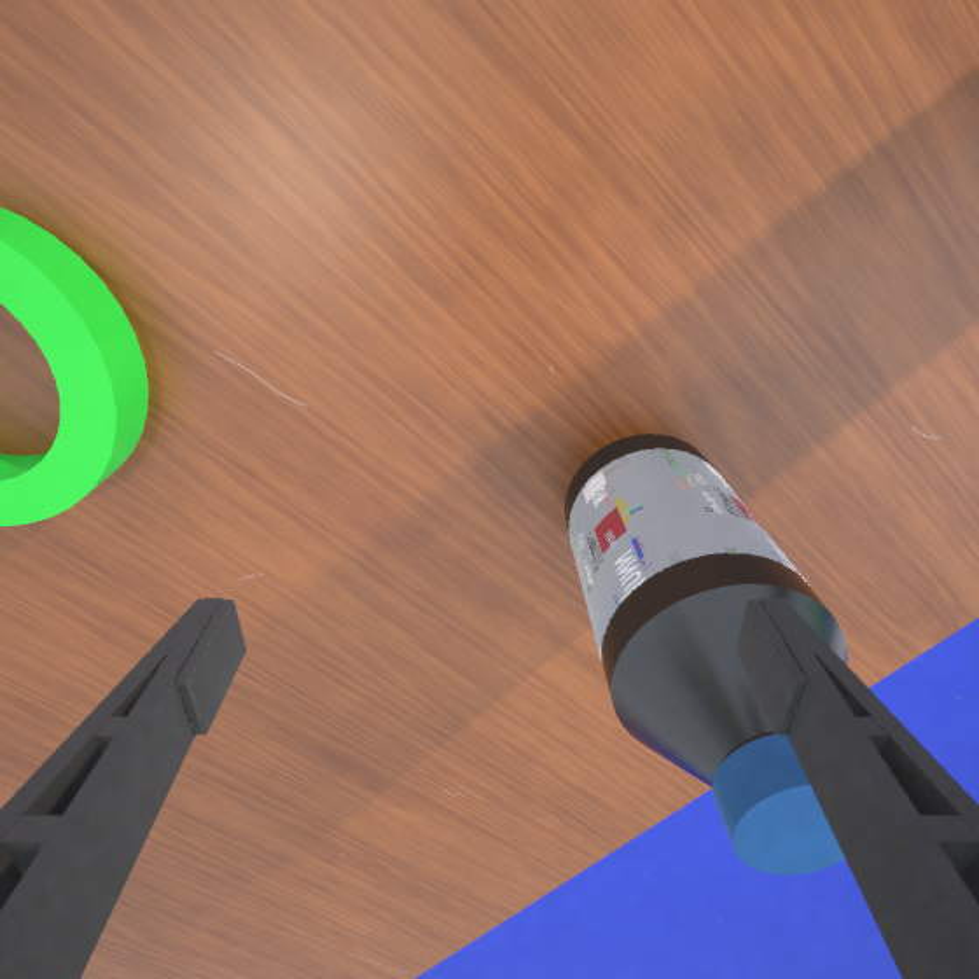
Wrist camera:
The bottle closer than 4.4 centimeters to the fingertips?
no

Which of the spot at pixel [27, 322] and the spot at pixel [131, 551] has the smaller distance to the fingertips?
the spot at pixel [27, 322]

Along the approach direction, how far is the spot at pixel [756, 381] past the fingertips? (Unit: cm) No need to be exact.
approximately 14 centimeters

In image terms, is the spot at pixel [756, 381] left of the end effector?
no

